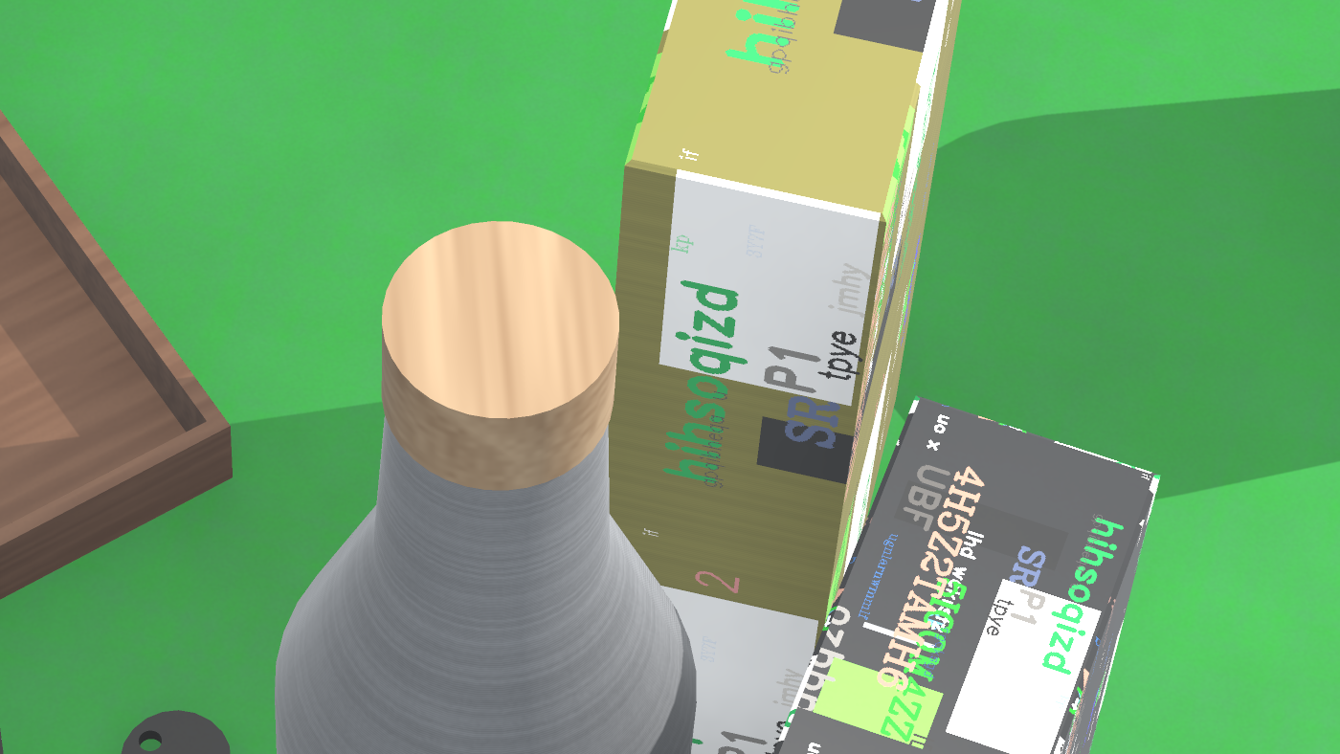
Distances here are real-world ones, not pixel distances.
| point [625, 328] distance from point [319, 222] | 7.2 inches |
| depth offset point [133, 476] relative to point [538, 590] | 8.1 inches |
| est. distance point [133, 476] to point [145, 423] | 1.0 inches |
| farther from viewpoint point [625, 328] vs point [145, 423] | Point [145, 423] |
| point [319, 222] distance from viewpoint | 35.6 inches |
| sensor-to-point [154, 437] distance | 34.4 inches |
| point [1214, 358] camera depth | 35.3 inches |
